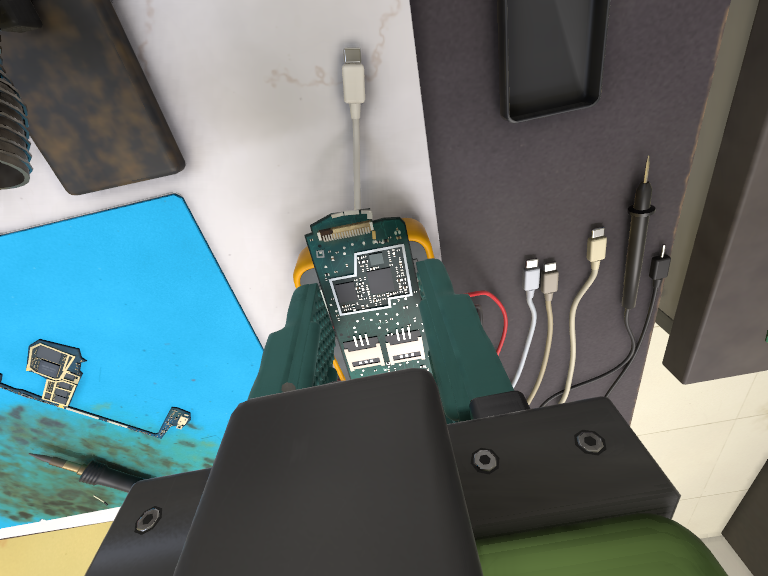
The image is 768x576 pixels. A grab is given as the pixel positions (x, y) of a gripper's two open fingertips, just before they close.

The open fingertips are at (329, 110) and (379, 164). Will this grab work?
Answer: No

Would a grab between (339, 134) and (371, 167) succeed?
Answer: No

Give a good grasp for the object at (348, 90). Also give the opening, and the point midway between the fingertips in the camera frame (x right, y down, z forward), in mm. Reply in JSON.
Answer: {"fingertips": [[307, 147], [402, 140]], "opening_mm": 50, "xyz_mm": [-15, -76, 197]}

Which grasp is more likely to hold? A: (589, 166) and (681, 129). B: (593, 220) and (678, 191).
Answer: B

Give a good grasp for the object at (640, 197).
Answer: [[596, 272], [663, 241]]

